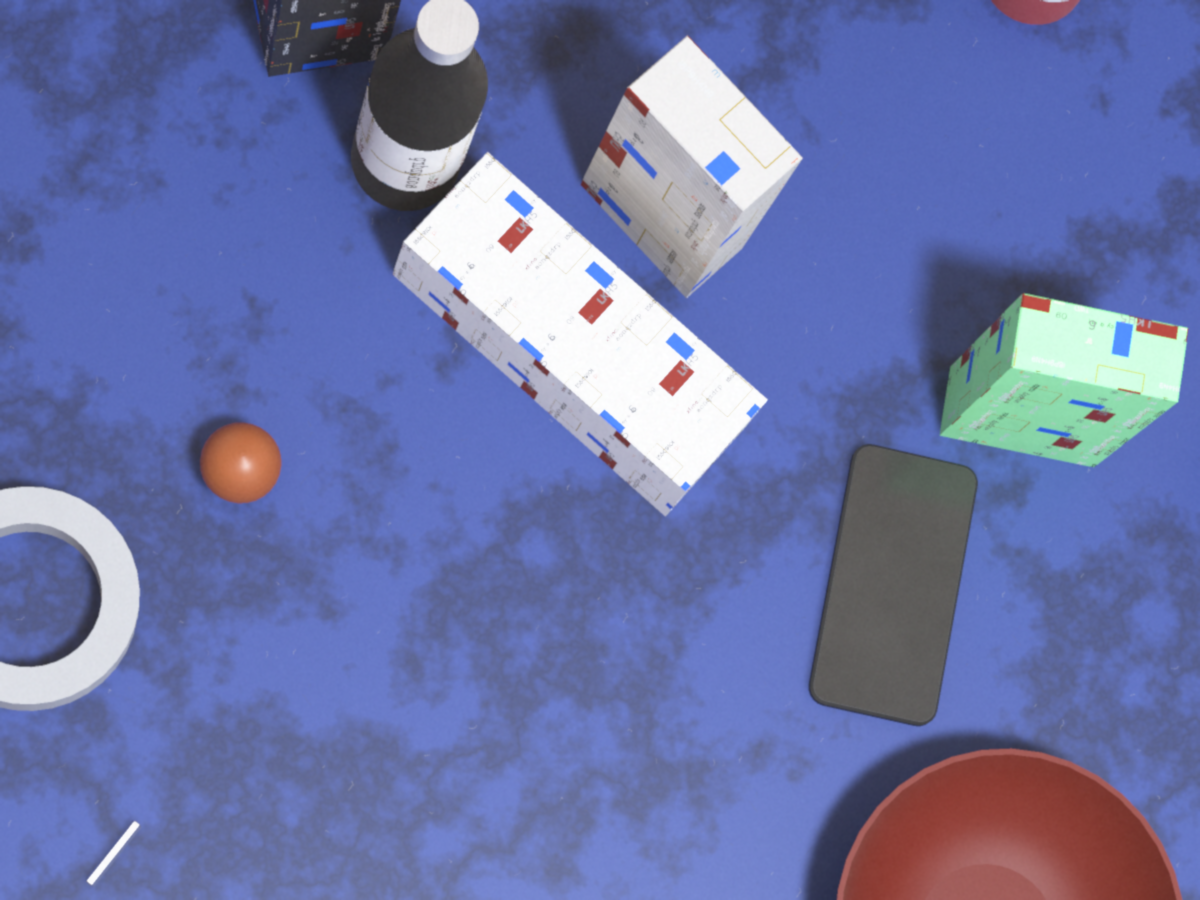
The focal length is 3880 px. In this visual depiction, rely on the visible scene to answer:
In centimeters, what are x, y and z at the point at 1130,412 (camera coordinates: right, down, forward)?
(27.5, -1.9, 200.9)

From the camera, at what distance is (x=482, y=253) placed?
2037 mm

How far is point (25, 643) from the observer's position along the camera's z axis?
2.032 m

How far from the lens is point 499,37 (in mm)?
2137

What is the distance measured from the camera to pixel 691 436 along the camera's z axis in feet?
6.667

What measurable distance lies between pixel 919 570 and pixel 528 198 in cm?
29.3

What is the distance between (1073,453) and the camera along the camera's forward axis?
211.1 centimetres

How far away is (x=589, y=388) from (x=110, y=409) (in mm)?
257

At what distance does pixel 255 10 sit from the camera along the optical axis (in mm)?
2117

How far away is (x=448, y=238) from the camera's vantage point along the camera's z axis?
6.681ft

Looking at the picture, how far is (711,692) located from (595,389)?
0.179 metres

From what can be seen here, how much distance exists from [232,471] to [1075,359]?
440 mm

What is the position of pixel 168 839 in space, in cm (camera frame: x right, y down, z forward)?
(-22.5, 20.3, 202.1)

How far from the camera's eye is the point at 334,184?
6.912 ft
